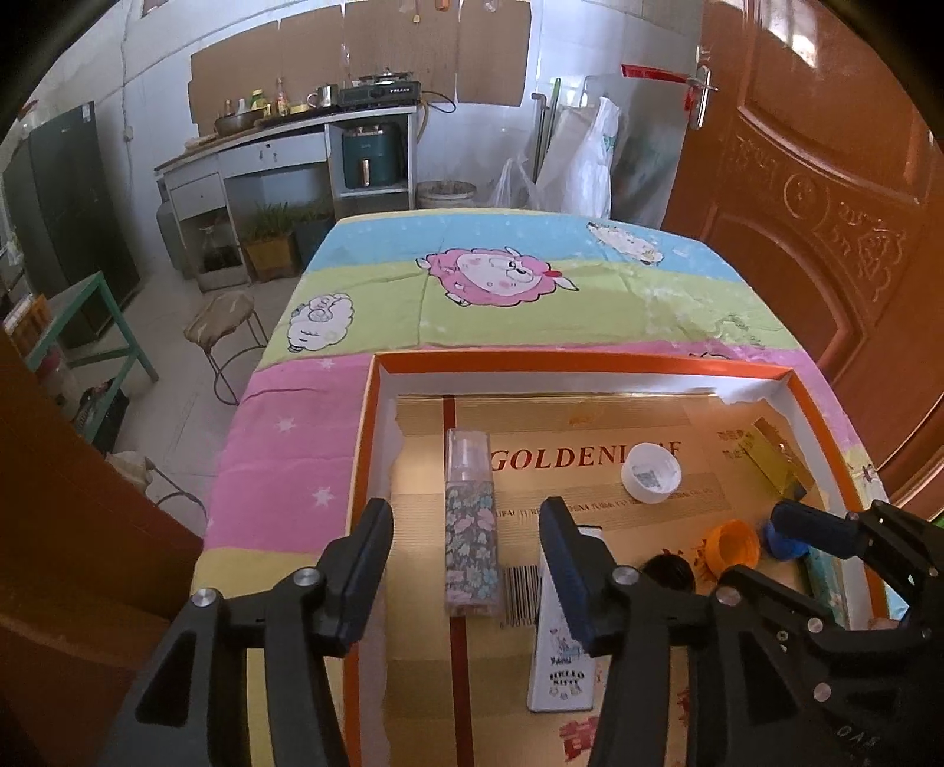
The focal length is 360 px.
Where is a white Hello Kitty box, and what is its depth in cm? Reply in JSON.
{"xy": [561, 667], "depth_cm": 10.5}
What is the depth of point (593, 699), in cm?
9.7
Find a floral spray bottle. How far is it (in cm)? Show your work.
Pixel: (471, 531)
Edge pixels: (445, 523), (496, 522)
Size in the image = √((496 − 445)² + (523 − 522)²) = 51 px
Actual size ≈ 1.9 cm
Depth = focal length × actual size / size in the image = 360 × 1.9 / 51 = 13.4 cm
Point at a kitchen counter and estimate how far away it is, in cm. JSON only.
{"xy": [284, 130], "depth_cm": 92.0}
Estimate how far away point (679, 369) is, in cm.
19.2
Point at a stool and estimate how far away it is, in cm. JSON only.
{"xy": [222, 313], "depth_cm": 87.4}
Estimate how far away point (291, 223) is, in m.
1.36
